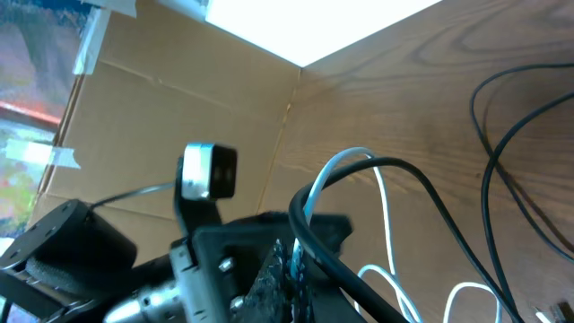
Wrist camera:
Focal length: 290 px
Can you tell how far the surface at (447,117) is from the camera? Reply in plain English.
In this image, the depth of the surface at (447,117) is roughly 43.2 centimetres.

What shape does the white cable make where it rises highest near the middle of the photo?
A curved arch

Is it more than 190 centimetres from the camera to the brown cardboard wall @ (179,99)? (Y/N)
N

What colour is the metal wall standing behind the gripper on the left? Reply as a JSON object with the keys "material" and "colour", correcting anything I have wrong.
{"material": "cardboard, not metal", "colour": "brown"}

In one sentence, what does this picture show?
Black and white cables hang in front of a dark mechanical gripper, above a brown wood-grained surface with a cardboard wall to the left.

Assess if the surface at (500,222) is at a larger distance from the camera than the surface at (358,30). (Y/N)
N

